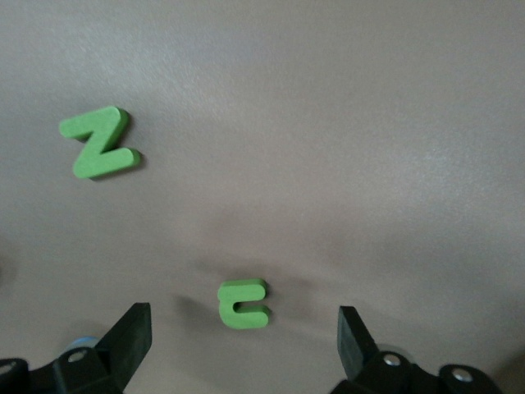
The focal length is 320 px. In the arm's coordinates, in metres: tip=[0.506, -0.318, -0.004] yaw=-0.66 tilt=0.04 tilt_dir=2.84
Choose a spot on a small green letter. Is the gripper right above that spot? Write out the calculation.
Small green letter: pixel (238, 316)
Going straight down, the gripper lands at: (245, 320)
Gap right in the image: about -0.003 m
Gap up in the image: about 0.004 m
Image right, in the arm's axes = (cos(yaw), sin(yaw)) = (cos(-0.66), sin(-0.66)) = (0.790, -0.613)
Image up, in the arm's axes = (-sin(yaw), cos(yaw)) = (0.613, 0.790)
Move = gap right * image right + gap up * image up = -0.003 * (0.790, -0.613) + 0.004 * (0.613, 0.790) = (0.000, 0.005) m
Goal = tip + move = (0.506, -0.318) + (0.000, 0.005) = (0.506, -0.313) m
Length of the move = sqrt(0.000^2 + 0.005^2) = 0.005 m
Lined up (within 0.02 m)? 0.005 < 0.02, so yes
